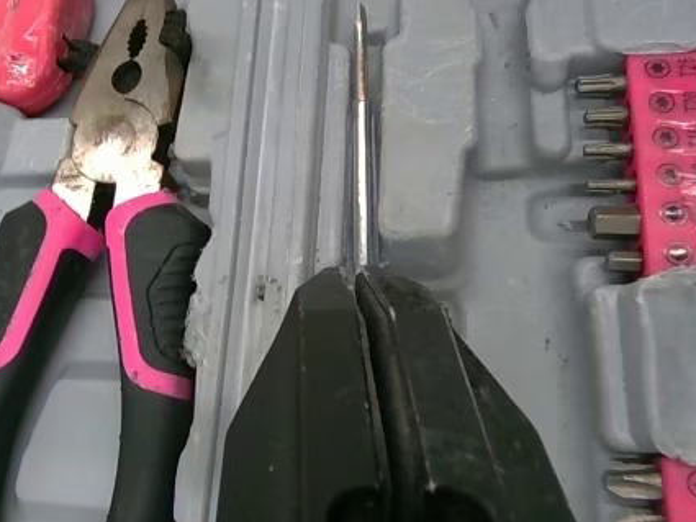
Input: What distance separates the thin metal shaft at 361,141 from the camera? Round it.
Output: The depth is 0.13m.
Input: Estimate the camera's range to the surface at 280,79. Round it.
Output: The surface at 280,79 sits about 0.14m away.
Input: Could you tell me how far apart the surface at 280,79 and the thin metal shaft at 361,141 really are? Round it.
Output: Straight line: 0.02m.
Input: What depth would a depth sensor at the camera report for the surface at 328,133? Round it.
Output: The surface at 328,133 sits about 0.13m away.
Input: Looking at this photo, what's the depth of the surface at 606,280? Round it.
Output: The camera is 0.12m from the surface at 606,280.
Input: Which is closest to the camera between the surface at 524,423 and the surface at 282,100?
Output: The nearer one is the surface at 524,423.
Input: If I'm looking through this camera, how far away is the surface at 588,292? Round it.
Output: About 0.12m.
